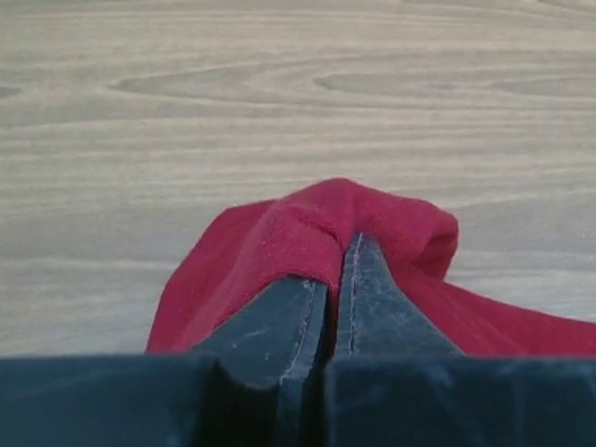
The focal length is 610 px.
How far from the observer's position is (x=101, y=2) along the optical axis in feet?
1.286

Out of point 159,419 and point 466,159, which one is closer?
point 159,419

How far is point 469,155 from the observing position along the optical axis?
35.3cm

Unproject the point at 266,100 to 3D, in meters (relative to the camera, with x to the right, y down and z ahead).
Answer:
(-0.018, -0.075, 0.366)

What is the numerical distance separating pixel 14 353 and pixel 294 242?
0.770ft

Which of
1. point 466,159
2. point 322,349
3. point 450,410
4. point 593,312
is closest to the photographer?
point 450,410

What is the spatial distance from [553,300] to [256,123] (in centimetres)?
19.5

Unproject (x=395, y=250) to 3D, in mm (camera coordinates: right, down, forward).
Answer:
(24, 6, 146)

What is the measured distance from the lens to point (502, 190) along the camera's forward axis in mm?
345

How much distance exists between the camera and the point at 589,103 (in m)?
0.369

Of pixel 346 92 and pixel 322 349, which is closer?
pixel 322 349

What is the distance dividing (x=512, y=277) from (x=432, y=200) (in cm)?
6.1

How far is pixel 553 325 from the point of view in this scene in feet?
0.968

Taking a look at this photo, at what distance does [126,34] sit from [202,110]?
74mm

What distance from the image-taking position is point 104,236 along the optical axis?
33.2 cm

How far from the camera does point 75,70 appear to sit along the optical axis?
372 mm

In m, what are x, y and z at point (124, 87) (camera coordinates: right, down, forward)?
(-0.102, -0.081, 0.368)

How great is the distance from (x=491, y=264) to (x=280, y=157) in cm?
13.3

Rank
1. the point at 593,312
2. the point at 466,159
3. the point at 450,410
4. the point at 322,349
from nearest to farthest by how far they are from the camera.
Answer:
the point at 450,410 → the point at 322,349 → the point at 593,312 → the point at 466,159

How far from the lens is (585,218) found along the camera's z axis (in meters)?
0.338

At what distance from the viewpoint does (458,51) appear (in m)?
0.382

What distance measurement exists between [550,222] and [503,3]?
16.5 cm

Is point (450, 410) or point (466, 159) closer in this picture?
point (450, 410)
